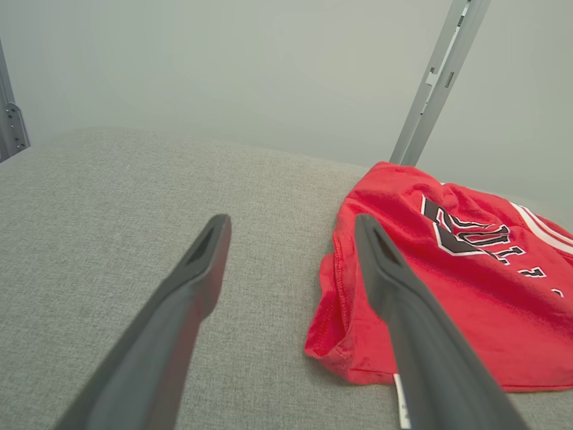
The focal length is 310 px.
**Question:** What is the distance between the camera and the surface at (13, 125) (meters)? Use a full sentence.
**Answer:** The distance from the camera to the surface at (13, 125) is 0.732 m.

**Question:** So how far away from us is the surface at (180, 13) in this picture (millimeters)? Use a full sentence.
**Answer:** Measured from the camera, the surface at (180, 13) is 631 mm away.

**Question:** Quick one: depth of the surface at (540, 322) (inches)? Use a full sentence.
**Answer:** The distance between the lens and the surface at (540, 322) is 10.4 in.

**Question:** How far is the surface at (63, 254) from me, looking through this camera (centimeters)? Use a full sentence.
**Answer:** The distance from the camera to the surface at (63, 254) is 24.1 cm.

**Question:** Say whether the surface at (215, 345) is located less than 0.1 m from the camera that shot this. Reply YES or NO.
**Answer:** NO

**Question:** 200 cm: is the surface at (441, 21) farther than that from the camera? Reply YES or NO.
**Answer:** NO

